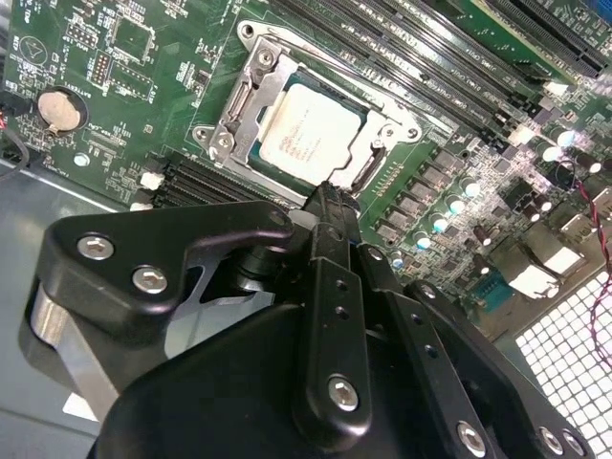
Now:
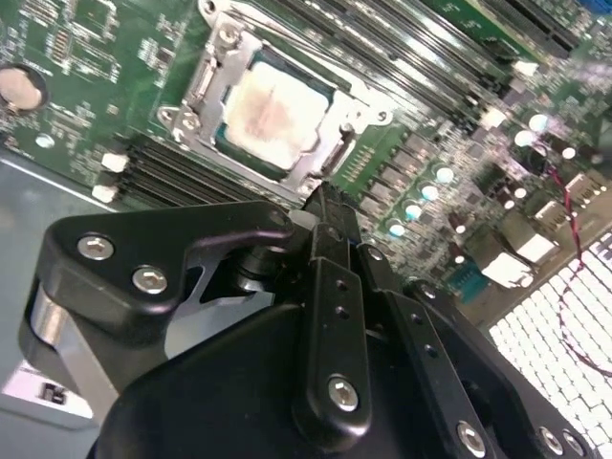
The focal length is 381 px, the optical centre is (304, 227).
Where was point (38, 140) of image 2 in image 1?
[75, 159]
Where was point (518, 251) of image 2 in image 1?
[545, 262]
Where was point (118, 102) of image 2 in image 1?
[154, 122]
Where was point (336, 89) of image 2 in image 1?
[369, 108]
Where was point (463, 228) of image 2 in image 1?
[489, 240]
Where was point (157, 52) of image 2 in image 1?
[195, 74]
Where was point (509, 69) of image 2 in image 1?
[539, 88]
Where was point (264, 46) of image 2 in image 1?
[300, 68]
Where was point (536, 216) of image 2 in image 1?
[562, 228]
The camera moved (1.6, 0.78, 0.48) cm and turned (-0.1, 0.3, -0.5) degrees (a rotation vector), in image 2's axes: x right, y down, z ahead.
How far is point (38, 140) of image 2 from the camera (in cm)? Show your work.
In image 1: (75, 159)
Lens distortion: small
Corrected for the turn = (75, 159) rotated by (0.1, -0.3, 0.5) degrees = (73, 156)
Parallax in x = 73 - 38 = 35 px
Pixels from centre = 73 - 304 = -231 px
Depth = (focal length * move right - pixels from centre * move ahead) / parallax = (381 * 1.6 - (-231) * 0.48) / 35 = (609.6 - (-110.88)) / 35 = 720.48 / 35 = 20.6 cm
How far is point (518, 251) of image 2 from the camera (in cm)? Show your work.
In image 1: (545, 262)
Lens distortion: small
Corrected for the turn = (545, 262) rotated by (0.1, -0.3, 0.5) degrees = (542, 263)
Parallax in x = 542 - 518 = 24 px
Pixels from centre = 542 - 304 = 238 px
Depth = (focal length * move right - pixels from centre * move ahead) / parallax = (381 * 1.6 - 238 * 0.48) / 24 = (609.6 - 114.24) / 24 = 495.36 / 24 = 20.6 cm
